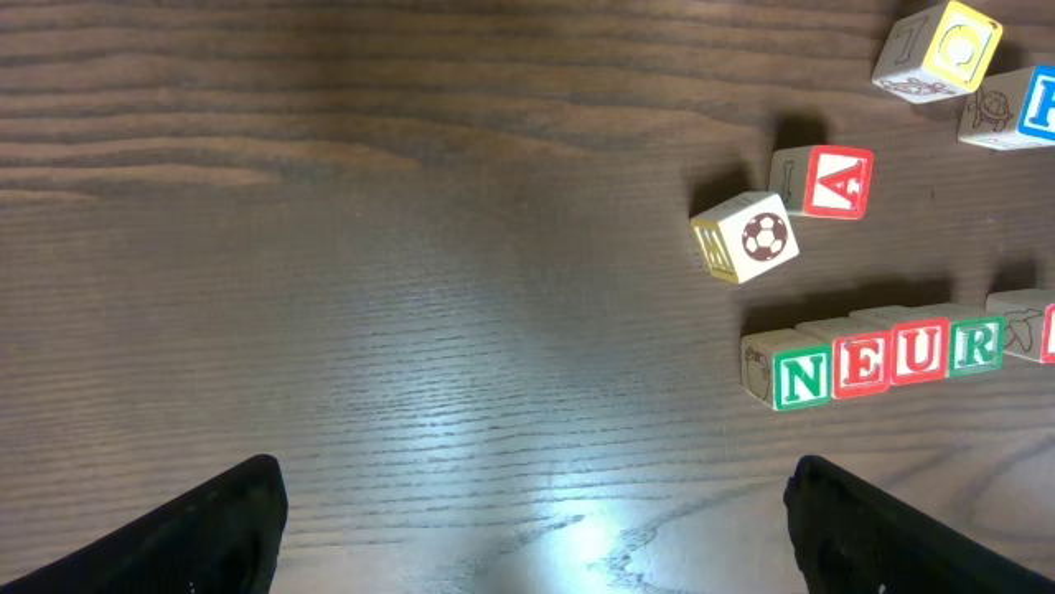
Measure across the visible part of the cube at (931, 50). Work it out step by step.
Real span: about 4.2 cm
Edges: (893, 31), (983, 76)
Span in the image = sqrt((983 - 893)^2 + (76 - 31)^2) = 101 px
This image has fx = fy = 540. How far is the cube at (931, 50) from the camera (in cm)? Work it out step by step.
Distance from the camera = focal length * real span / span in the image = 540 * 4.2 / 101 = 22.5 cm
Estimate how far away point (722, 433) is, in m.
0.281
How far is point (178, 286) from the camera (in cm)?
23.3
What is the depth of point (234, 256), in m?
0.234
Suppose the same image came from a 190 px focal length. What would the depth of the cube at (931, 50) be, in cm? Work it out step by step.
Distance from the camera = focal length * real span / span in the image = 190 * 4.2 / 101 = 7.9 cm
